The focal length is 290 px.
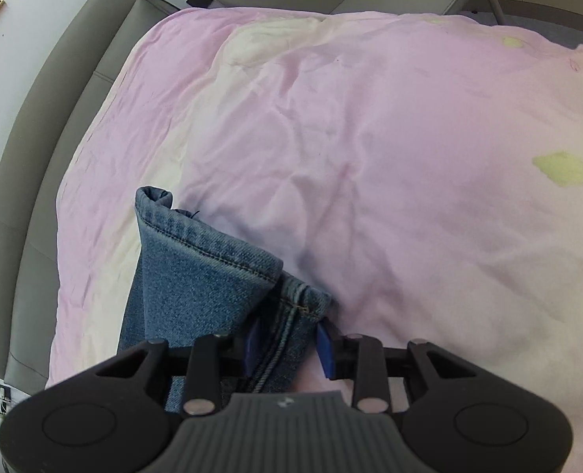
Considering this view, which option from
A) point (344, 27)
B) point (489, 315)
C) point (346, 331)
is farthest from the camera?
point (344, 27)

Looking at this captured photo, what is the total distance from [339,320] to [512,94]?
15.0cm

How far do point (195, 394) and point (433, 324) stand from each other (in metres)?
0.10

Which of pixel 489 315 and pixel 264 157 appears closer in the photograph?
pixel 489 315

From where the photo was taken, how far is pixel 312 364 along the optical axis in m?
0.13

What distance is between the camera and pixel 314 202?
0.18 metres

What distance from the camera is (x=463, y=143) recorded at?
0.12 metres

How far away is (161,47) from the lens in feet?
1.63

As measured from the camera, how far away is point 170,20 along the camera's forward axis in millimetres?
522

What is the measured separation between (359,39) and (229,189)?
17.0 centimetres

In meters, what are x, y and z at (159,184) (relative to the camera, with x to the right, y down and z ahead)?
(-0.193, -0.078, 0.400)

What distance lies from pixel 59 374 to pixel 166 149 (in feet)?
2.40

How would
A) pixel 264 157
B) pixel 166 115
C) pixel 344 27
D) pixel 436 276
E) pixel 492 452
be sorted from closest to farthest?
1. pixel 492 452
2. pixel 436 276
3. pixel 264 157
4. pixel 344 27
5. pixel 166 115

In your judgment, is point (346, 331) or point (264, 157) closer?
point (346, 331)

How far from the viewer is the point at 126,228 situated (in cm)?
42.3

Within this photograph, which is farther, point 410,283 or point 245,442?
point 410,283

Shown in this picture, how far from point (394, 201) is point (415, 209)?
0.01m

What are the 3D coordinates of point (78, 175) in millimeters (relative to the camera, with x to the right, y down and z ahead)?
(-547, -167, 605)

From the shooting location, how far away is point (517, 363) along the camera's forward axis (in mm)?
82

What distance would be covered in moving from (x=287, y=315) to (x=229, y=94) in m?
0.26

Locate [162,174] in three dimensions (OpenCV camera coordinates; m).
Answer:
(-0.192, -0.095, 0.405)

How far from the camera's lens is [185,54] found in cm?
44.5

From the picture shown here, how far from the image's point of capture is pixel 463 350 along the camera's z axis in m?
0.10
